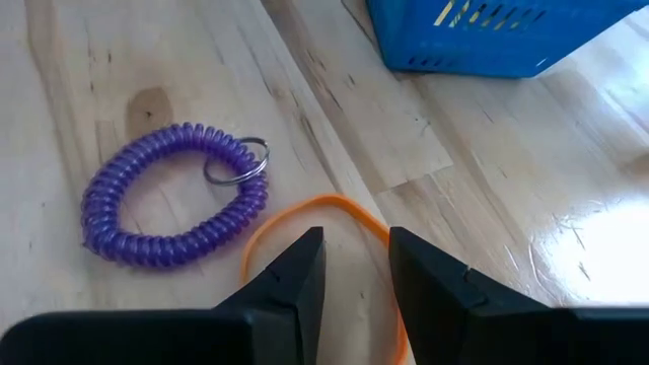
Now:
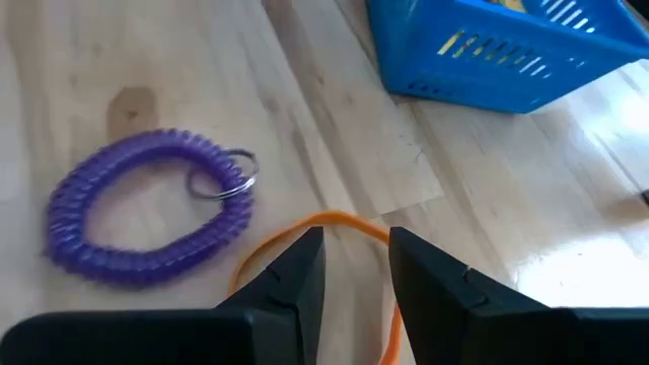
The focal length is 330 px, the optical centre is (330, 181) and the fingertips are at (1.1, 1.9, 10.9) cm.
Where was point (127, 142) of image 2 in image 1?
[146, 139]
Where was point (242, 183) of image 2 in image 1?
[256, 166]
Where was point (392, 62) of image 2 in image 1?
[391, 39]
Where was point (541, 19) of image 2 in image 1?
out of view
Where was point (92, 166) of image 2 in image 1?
[117, 164]
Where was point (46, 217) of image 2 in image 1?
[83, 212]
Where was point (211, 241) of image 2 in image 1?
[231, 223]
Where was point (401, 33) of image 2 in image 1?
[396, 8]
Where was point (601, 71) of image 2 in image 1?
[606, 24]
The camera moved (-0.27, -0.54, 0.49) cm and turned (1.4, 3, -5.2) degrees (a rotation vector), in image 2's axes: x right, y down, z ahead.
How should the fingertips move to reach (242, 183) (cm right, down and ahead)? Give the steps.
Same point in image 1: (256, 166)
Lens distortion: small
Without the rotation = (256, 166) rotated by (-1.4, -3, 5.2) degrees = (239, 166)
Disparity in y = 166 − 183 = -17 px
Pixels from centre = 166 − 181 = -15 px
Depth = (focal length × move down − pixels from centre × move ahead) ÷ disparity = (330 × (-0.54) − (-15) × 0.49) ÷ (-17) = (-178.2 − (-7.35)) ÷ (-17) = -170.85 ÷ (-17) = 10.0 cm
Right of the camera = (x − centre x) × depth ÷ focal length = (242 − 330) × 10.0 ÷ 330 = -2.7 cm
Down from the camera = (y − centre y) × depth ÷ focal length = (183 − 181) × 10.0 ÷ 330 = 0.1 cm
From the fingertips = (right, down, depth) − fingertips = (-2.7, 0.1, 10.0) − (1.1, 1.9, 10.9) = (-3.8, -1.8, -0.9) cm
Between the fingers? no
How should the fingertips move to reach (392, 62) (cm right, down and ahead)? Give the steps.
Same point in image 1: (391, 39)
Lens distortion: small
Without the rotation = (391, 39) rotated by (-1.4, -3, 5.2) degrees = (385, 55)
Disparity in x = 385 − 392 = -7 px, too small to triangulate
Depth by eye ≈ 14.4 cm
Right of the camera = (x − centre x) × depth ÷ focal length = (392 − 330) × 14.4 ÷ 330 = 2.7 cm
Down from the camera = (y − centre y) × depth ÷ focal length = (62 − 181) × 14.4 ÷ 330 = -5.2 cm
From the fingertips = (right, down, depth) − fingertips = (2.7, -5.2, 14.4) − (1.1, 1.9, 10.9) = (1.6, -7.1, 3.5) cm
Between the fingers? no
